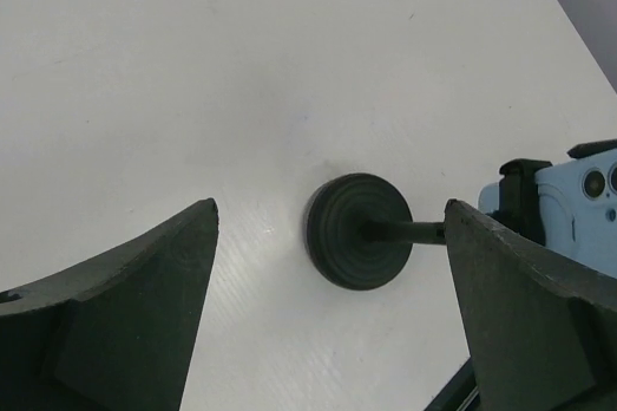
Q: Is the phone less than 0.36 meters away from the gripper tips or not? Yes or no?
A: Yes
